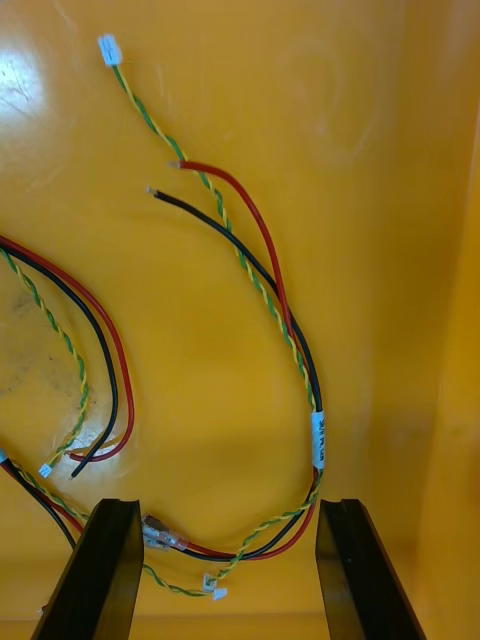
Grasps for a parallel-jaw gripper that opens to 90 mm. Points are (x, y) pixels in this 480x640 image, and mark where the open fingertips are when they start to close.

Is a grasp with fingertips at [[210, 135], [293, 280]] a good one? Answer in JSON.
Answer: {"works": false, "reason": "slips"}

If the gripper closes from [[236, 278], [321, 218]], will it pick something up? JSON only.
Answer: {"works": false, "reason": "slips"}

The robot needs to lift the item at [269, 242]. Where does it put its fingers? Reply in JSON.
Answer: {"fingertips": [[189, 234], [322, 189]]}

